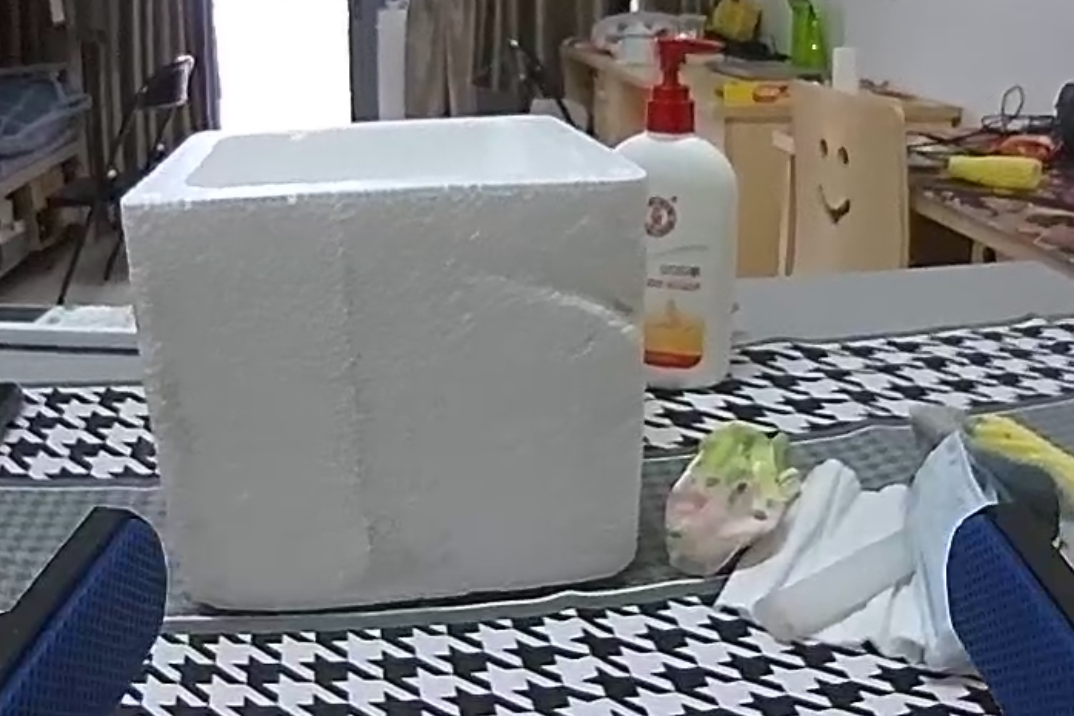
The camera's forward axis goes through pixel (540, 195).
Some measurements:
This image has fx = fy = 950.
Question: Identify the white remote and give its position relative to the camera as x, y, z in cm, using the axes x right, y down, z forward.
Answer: -33.8, 6.1, 57.9

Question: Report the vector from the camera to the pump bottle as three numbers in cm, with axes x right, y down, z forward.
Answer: 7.2, 0.3, 51.8

